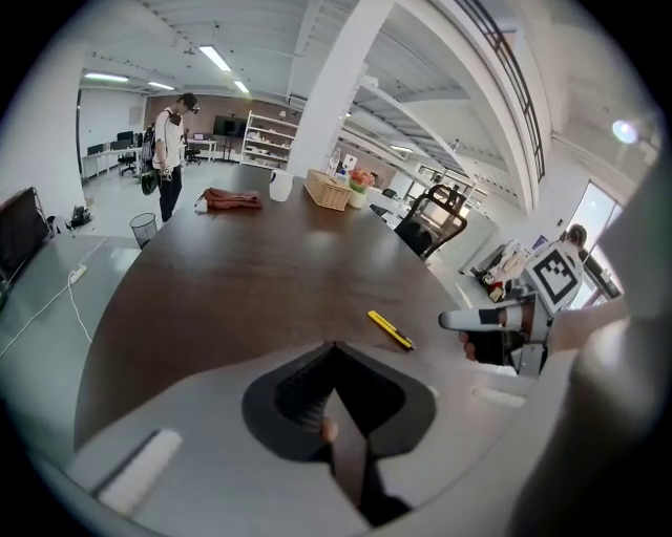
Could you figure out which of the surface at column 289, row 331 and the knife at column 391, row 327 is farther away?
knife at column 391, row 327
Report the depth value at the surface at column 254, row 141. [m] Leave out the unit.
4.021
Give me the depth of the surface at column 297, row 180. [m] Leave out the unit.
0.811
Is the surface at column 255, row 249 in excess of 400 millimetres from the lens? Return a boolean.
false
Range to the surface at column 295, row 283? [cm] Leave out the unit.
27.1
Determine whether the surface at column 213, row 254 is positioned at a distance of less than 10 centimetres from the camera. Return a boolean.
false
